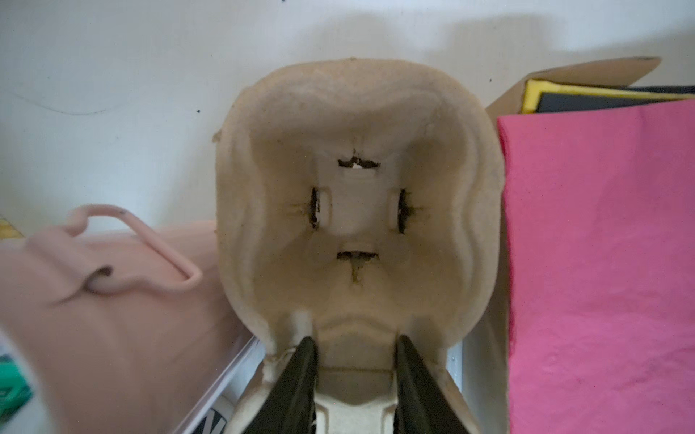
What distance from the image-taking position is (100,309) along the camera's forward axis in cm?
6.3

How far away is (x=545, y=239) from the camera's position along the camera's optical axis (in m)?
0.097

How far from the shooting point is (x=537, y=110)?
0.102 m

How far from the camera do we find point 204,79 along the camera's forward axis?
0.159m

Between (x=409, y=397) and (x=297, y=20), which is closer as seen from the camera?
(x=409, y=397)

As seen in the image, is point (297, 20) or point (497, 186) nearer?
point (497, 186)

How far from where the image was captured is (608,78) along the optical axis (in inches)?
4.10

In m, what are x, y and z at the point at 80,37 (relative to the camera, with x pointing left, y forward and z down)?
(0.182, 0.161, -0.108)

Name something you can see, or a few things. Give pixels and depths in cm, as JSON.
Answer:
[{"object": "carrier", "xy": [357, 112], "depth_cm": 9.0}]

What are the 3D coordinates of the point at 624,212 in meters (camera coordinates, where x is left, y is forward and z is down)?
(-0.110, 0.100, 0.000)

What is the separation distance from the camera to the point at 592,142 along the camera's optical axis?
0.327ft

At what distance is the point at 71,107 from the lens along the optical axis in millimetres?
162

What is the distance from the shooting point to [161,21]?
16.0 centimetres

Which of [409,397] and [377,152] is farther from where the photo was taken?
[377,152]

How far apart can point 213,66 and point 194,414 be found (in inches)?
6.93

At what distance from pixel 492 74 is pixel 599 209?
0.322ft

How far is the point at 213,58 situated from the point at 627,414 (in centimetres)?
28.2

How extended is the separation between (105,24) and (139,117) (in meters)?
0.062
